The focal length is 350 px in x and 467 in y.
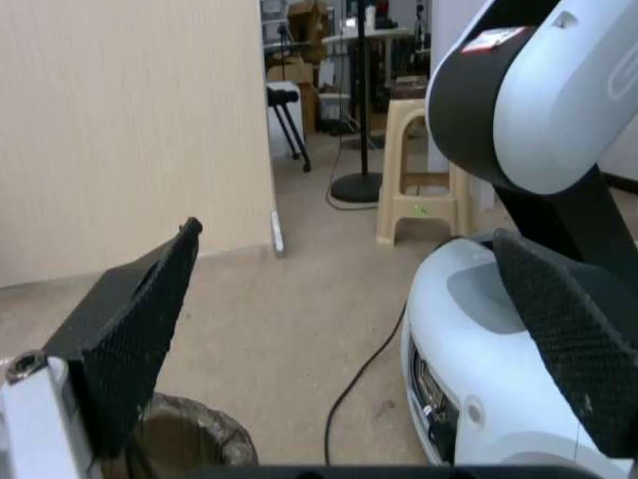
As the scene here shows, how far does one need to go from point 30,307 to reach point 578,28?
1.504m

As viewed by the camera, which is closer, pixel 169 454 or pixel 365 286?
pixel 169 454

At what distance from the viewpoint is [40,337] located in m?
1.017

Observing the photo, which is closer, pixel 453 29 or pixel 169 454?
pixel 169 454

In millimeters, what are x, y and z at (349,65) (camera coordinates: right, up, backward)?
(327, 1380, -3686)

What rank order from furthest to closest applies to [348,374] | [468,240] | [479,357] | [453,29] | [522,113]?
[453,29]
[348,374]
[468,240]
[479,357]
[522,113]

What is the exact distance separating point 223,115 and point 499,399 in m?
1.156

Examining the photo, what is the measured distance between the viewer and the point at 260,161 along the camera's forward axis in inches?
53.35

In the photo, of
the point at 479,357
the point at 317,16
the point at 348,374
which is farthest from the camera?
the point at 317,16

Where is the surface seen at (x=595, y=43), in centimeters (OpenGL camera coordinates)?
(27.0, 14.3, -33.4)

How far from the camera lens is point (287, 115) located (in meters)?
2.659

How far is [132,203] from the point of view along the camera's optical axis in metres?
1.301

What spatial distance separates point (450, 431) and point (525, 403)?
0.419ft

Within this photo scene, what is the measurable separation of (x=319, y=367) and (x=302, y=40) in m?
3.763

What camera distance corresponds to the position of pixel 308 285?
45.26 inches

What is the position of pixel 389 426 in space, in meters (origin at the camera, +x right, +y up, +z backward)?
(0.138, -0.275, -0.672)

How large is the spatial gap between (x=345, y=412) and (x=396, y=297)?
0.410 meters

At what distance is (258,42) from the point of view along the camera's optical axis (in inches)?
49.65

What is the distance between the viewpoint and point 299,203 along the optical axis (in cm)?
186.9

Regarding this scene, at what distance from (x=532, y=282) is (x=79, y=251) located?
5.060ft

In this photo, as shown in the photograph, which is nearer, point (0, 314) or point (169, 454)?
point (169, 454)

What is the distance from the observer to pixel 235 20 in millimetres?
1234

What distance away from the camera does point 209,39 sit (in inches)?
48.45
